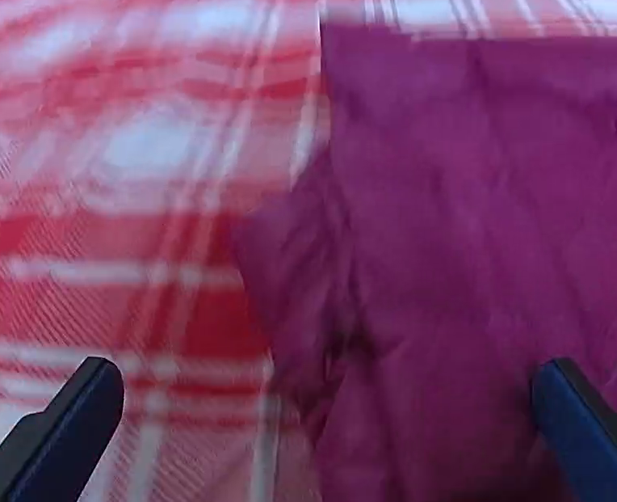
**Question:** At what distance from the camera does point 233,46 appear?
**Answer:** ~31.6 centimetres

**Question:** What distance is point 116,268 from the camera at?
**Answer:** ~19.2 centimetres

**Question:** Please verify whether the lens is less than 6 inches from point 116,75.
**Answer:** nope

